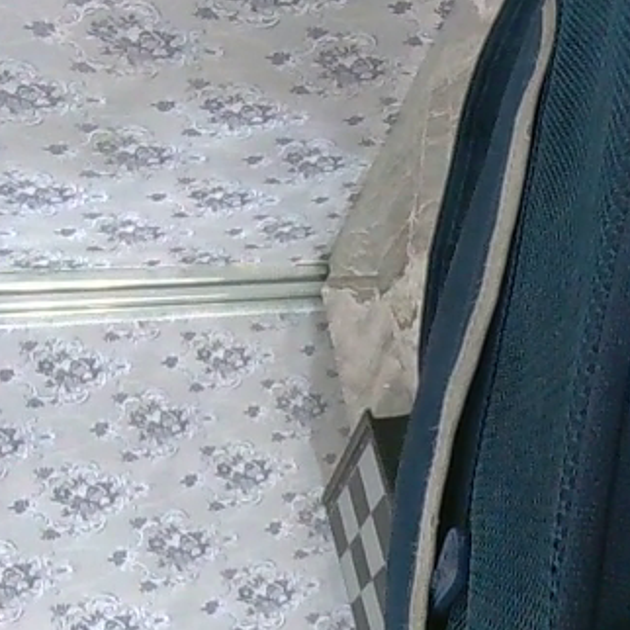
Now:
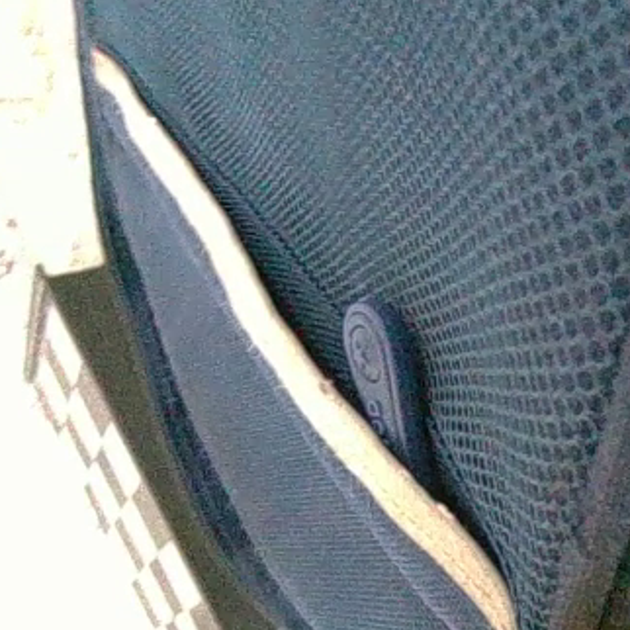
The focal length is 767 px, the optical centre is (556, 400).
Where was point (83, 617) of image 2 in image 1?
out of view
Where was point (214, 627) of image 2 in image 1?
out of view
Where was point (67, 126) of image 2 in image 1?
[406, 302]
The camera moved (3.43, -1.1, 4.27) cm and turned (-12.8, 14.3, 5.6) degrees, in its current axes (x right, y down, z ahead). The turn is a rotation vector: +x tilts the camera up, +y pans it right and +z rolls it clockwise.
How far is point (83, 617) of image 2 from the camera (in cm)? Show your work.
Match in image 1: out of view, so can't triangulate
Estimated depth ≈ 62.0 cm
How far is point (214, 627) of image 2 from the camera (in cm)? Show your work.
Match in image 1: out of view, so can't triangulate
Estimated depth ≈ 44.5 cm
